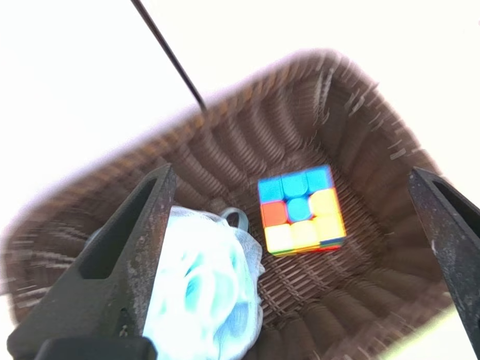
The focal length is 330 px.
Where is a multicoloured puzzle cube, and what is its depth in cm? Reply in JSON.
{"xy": [301, 213], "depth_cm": 24.6}
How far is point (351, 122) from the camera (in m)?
0.262
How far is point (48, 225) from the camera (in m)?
0.257
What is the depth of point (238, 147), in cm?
29.5
